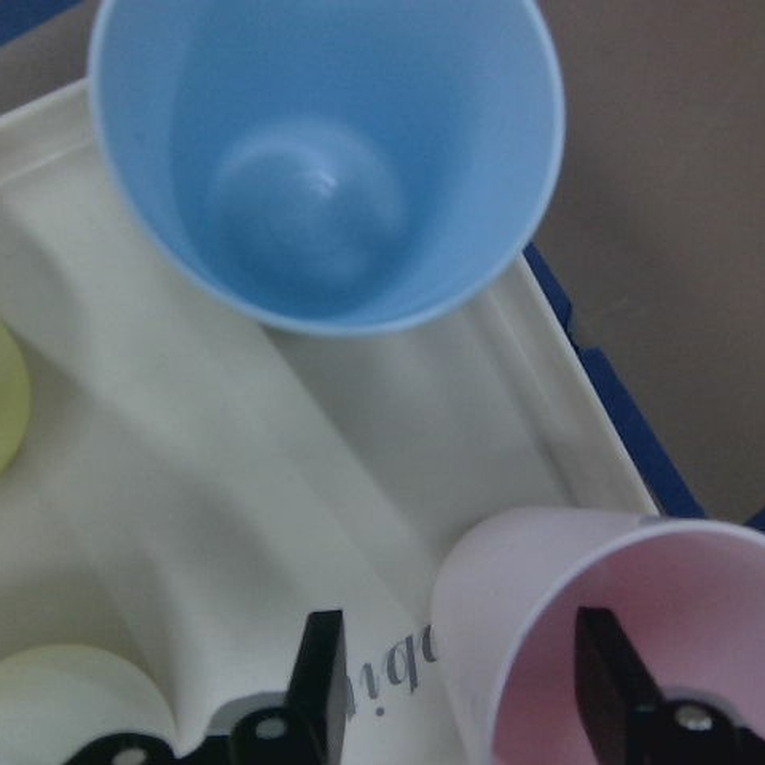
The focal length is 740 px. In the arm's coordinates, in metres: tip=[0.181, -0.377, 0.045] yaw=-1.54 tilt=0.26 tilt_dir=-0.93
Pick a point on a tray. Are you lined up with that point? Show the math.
Tray: pixel (367, 431)
Where the gripper would land: (460, 650)
Offset right in the picture ≈ -0.013 m
Offset up in the picture ≈ 0.046 m
Picture right, in the arm's axes = (cos(yaw), sin(yaw)) = (cos(-1.54), sin(-1.54)) = (0.031, -1.000)
Picture up, in the arm's axes = (-sin(yaw), cos(yaw)) = (1.000, 0.031)
Move = offset right * picture right + offset up * picture up = -0.013 * (0.031, -1.000) + 0.046 * (1.000, 0.031) = (0.046, 0.014) m
Target = tip + move = (0.181, -0.377) + (0.046, 0.014) = (0.227, -0.363) m
Distance to move = sqrt(0.046^2 + 0.014^2) = 0.048 m
Lined up (within 0.02 m)? 0.048 >= 0.02, so no
